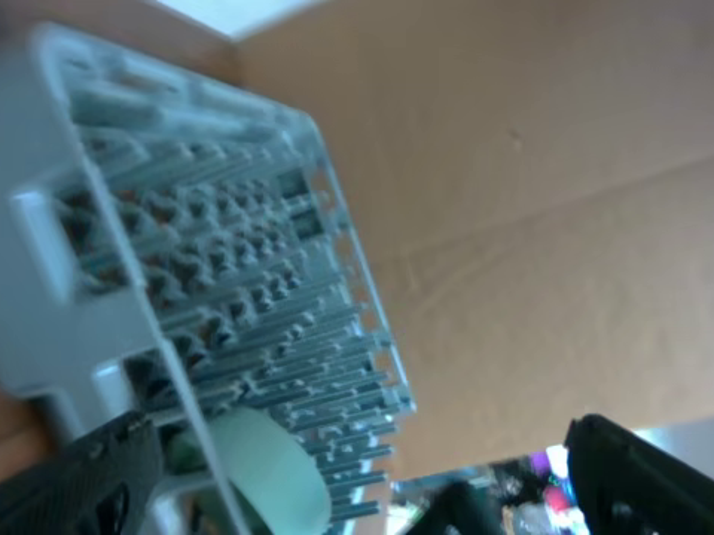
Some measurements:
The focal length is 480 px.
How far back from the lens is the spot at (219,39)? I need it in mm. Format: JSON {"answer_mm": 725}
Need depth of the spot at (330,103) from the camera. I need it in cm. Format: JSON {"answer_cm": 75.4}
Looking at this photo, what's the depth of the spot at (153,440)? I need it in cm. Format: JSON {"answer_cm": 9.9}
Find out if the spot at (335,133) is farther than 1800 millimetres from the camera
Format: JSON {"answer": false}
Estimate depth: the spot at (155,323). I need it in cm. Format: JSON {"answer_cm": 24.5}
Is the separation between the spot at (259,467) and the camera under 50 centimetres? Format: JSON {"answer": true}
